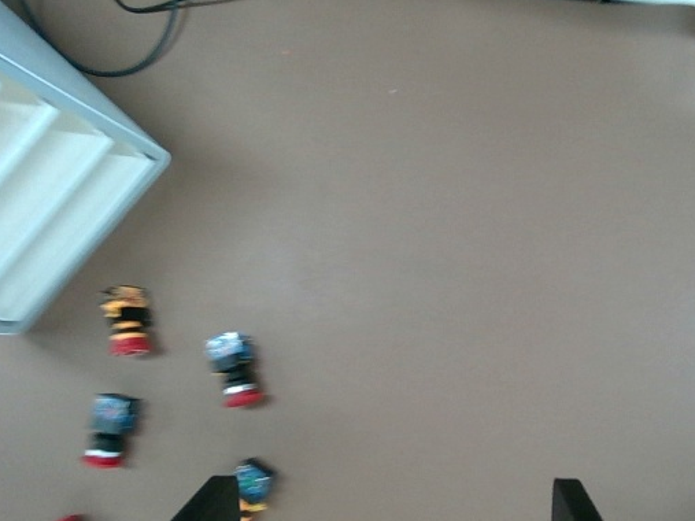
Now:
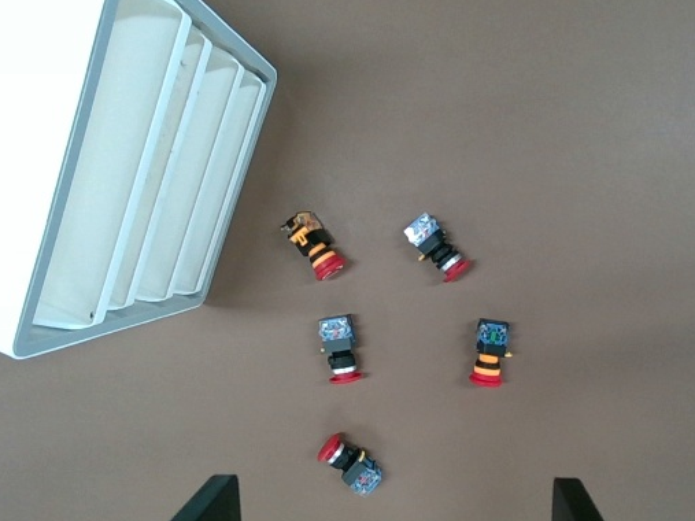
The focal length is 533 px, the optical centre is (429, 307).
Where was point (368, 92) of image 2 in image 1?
[239, 201]
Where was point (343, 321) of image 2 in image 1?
[123, 404]
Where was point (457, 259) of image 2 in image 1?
[247, 388]
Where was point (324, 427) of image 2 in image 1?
[69, 503]
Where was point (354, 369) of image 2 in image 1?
[116, 456]
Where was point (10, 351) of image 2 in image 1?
out of view
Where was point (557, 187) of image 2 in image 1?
[375, 356]
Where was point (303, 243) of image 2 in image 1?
[113, 315]
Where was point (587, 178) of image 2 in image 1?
[407, 359]
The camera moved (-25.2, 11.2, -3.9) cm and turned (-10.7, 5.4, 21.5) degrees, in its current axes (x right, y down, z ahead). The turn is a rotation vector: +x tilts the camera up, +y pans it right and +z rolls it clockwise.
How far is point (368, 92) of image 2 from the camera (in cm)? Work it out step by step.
Match in image 1: (239, 201)
Lens distortion: small
Without the rotation = (239, 201) rotated by (10.7, -5.4, -21.5) degrees = (123, 184)
Disparity in x = 123 - 368 = -245 px
Pixels from centre = 123 - 429 = -306 px
Depth = (focal length · move right - pixels from centre · move ahead) / disparity = (533 · (-25.2) - (-306) · (-3.9)) / (-245) = (-13431.6 - 1193.4) / (-245) = -14625 / (-245) = 59.7 cm
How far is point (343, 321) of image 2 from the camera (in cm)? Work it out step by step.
Match in image 1: (123, 404)
Lens distortion: small
Without the rotation = (123, 404) rotated by (10.7, -5.4, -21.5) degrees = (107, 424)
Disparity in x = 107 - 343 = -236 px
Pixels from centre = 107 - 429 = -322 px
Depth = (focal length · move right - pixels from centre · move ahead) / disparity = (533 · (-25.2) - (-322) · (-3.9)) / (-236) = (-13431.6 - 1255.8) / (-236) = -14687.4 / (-236) = 62.2 cm
